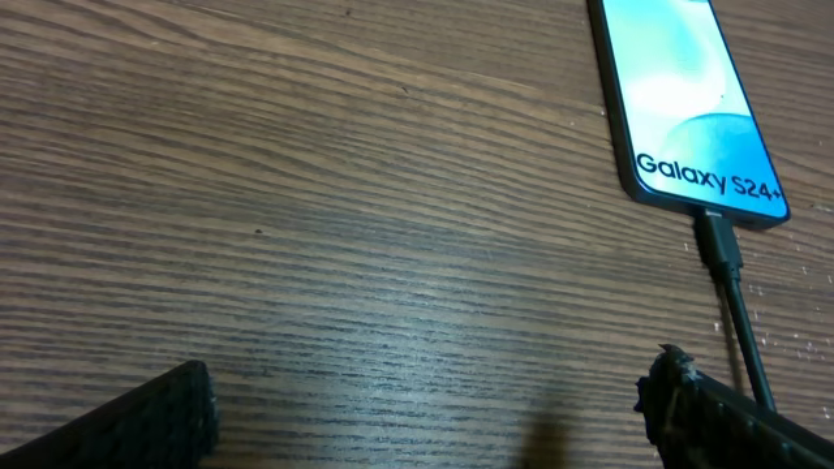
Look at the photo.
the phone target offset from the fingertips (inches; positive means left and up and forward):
[-4.5, +1.0, +3.9]
